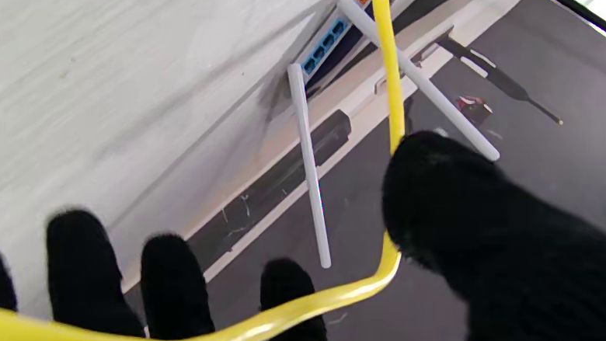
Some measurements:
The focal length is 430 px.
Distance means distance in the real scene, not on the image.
Euclidean distance point x=109, y=230 to point x=205, y=245: 20.9 cm.
point x=364, y=204 to point x=492, y=1 dist: 58.3 cm.
point x=99, y=25 or point x=109, y=230 in front: Point x=99, y=25.
farther from camera (point x=579, y=143 vs point x=306, y=23): Point x=579, y=143.
